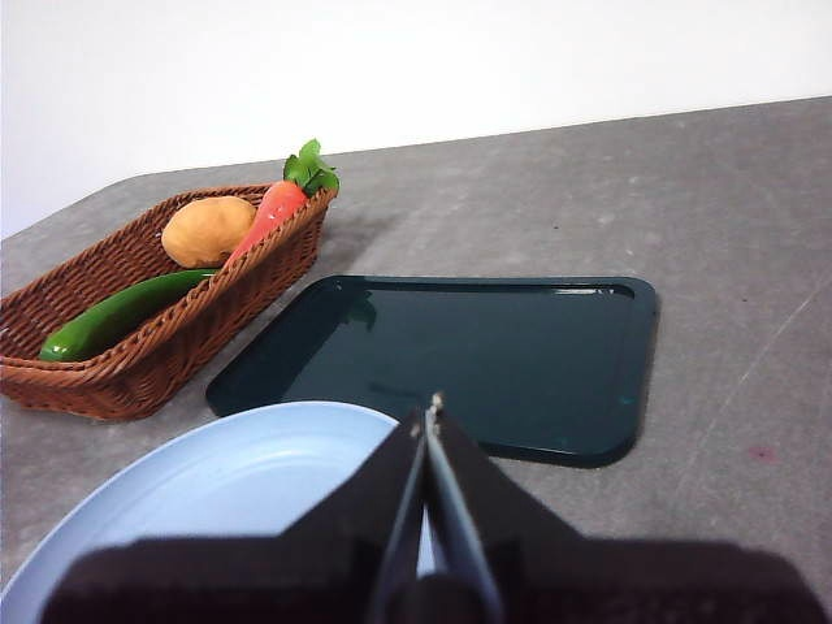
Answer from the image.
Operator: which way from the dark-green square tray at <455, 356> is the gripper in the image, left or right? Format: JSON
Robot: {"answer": "left"}
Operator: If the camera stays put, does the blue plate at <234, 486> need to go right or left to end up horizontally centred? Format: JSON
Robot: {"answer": "right"}
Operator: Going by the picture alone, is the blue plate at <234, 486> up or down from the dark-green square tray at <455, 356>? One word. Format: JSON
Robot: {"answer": "down"}
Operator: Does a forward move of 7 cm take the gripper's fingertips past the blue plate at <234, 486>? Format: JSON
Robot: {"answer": false}
